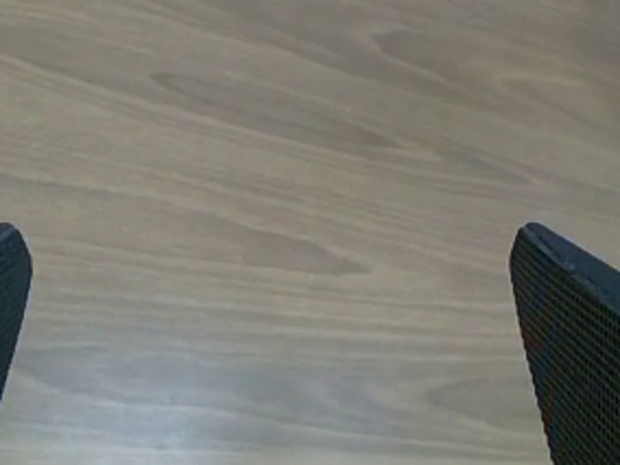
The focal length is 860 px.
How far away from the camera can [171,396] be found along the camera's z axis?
0.382m

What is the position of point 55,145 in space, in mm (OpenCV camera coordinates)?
(-116, -40, 387)

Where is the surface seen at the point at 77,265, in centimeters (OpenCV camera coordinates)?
(-10.2, 1.4, 37.6)

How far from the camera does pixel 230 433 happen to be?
392 mm

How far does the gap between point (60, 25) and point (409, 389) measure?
0.834ft

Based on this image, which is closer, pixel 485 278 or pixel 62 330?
pixel 62 330

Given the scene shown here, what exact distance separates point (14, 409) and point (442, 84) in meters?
0.324

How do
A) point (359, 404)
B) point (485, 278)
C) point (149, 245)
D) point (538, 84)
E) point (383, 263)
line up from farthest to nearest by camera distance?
point (538, 84) > point (485, 278) > point (383, 263) > point (359, 404) > point (149, 245)

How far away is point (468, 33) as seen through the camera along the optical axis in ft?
1.869

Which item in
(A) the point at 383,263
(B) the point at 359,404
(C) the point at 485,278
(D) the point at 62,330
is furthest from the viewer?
(C) the point at 485,278

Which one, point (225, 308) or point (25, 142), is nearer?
point (25, 142)

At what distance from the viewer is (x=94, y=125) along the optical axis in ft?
1.315

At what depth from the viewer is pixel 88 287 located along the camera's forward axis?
1.233 ft

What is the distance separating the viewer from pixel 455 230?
50.5 centimetres

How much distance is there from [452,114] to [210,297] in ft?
0.703

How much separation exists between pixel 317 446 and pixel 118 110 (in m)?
0.185

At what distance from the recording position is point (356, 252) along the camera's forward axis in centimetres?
46.1

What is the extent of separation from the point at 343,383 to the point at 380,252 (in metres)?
0.077

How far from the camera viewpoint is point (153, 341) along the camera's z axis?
15.17 inches

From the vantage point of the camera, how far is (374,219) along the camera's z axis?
47.5 cm

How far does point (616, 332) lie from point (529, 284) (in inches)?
1.51

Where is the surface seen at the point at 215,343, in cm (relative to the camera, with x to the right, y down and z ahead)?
(-4.4, 5.0, 40.1)
